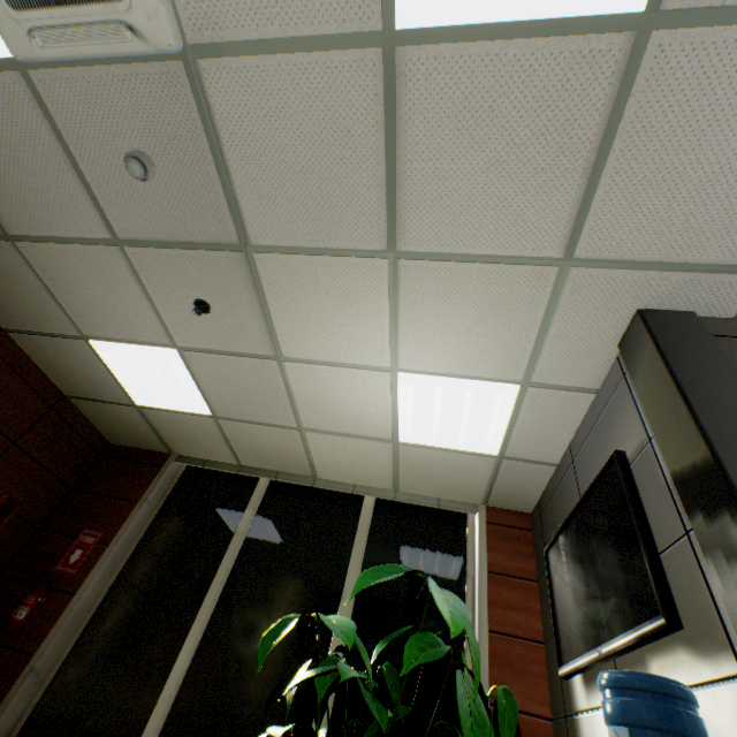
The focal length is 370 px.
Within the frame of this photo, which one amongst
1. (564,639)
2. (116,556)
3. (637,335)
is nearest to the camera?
(637,335)

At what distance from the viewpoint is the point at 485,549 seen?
382 centimetres

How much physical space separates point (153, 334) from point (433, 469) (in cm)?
299

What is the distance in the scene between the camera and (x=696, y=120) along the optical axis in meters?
1.57

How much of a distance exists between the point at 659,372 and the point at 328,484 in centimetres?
353

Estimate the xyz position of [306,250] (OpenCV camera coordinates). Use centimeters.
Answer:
(-40, -77, 241)

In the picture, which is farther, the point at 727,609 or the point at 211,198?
the point at 211,198

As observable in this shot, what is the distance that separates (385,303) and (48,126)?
2.26 meters

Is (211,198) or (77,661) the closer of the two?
(211,198)

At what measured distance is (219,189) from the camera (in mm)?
2227

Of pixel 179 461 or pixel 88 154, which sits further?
pixel 179 461

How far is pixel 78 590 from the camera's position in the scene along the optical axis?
12.4ft

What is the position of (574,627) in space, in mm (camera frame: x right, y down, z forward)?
(1351, 1699, 2422)

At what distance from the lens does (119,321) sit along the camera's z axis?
3.27 m

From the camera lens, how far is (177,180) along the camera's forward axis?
7.36 feet

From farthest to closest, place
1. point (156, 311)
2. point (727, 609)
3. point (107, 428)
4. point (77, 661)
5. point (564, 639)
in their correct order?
point (107, 428)
point (77, 661)
point (156, 311)
point (564, 639)
point (727, 609)

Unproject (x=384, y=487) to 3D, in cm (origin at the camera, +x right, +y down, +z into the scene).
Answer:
(18, 141, 435)

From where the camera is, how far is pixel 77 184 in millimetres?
2406

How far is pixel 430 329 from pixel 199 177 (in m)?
1.74

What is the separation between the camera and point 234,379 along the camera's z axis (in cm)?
350

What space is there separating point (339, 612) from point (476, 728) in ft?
5.73

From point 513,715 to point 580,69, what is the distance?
3753mm

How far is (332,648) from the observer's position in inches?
134
